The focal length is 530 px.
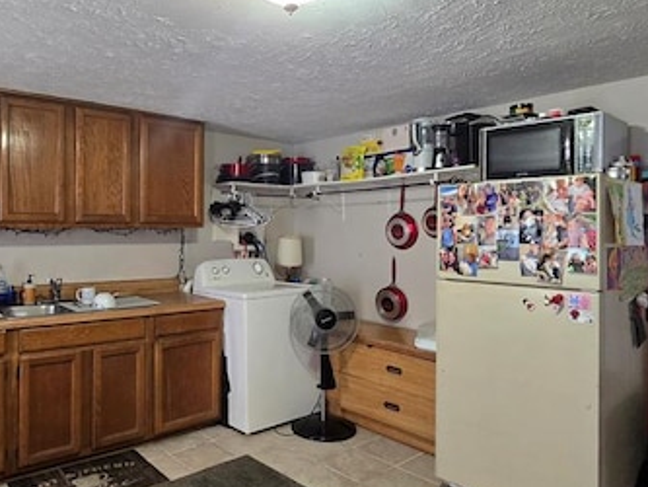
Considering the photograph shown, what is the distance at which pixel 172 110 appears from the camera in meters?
3.06

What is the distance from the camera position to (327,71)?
2439 mm

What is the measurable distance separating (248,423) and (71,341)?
1177 mm

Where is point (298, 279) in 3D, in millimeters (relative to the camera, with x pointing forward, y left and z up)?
(4114, 217, -281)

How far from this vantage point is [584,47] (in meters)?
2.29

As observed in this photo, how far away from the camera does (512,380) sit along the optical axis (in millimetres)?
2397

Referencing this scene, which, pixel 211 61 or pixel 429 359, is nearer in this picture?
pixel 211 61

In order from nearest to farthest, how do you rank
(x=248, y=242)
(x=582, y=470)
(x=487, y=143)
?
1. (x=582, y=470)
2. (x=487, y=143)
3. (x=248, y=242)

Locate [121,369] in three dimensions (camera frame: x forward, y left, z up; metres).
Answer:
(2.79, 1.13, -0.70)

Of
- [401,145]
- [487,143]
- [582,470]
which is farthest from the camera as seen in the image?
[401,145]

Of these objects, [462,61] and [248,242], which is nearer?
[462,61]

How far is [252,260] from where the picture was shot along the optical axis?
3.73 m

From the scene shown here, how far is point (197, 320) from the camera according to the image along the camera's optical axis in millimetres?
3121

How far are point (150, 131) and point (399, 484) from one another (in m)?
2.43

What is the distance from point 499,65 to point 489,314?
3.63ft

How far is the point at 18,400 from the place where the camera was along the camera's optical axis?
94.5 inches

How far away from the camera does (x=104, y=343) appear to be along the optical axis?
2704mm

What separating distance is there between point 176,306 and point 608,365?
2111 millimetres

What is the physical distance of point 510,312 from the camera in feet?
7.86

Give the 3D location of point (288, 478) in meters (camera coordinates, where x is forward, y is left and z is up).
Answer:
(2.68, 0.19, -1.19)

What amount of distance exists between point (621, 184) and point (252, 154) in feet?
7.54

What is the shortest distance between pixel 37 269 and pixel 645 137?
3.28m

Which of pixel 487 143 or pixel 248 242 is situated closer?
pixel 487 143
